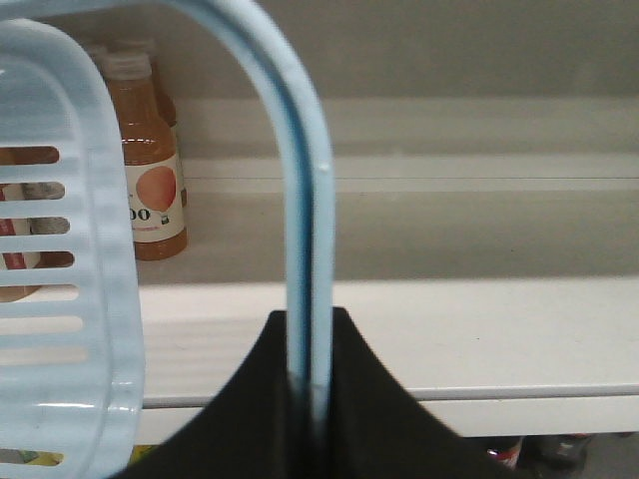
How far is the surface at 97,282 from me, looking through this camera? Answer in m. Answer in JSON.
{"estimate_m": 0.208}
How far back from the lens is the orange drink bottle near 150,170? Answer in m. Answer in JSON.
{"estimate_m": 0.466}
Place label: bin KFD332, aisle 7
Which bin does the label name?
Bin KFD332
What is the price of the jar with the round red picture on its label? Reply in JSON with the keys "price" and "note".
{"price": null, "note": "The photo does not show the jar's price, so I can't tell."}
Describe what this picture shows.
A light blue plastic basket with slots and a curved handle is in front of a mostly empty white shelf that holds a few reddish-brown jars on the left, with a dark gripper at the bottom.
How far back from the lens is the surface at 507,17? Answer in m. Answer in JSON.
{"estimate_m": 0.562}
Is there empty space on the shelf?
Yes, much of the shelf is empty.
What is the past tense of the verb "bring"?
Brought
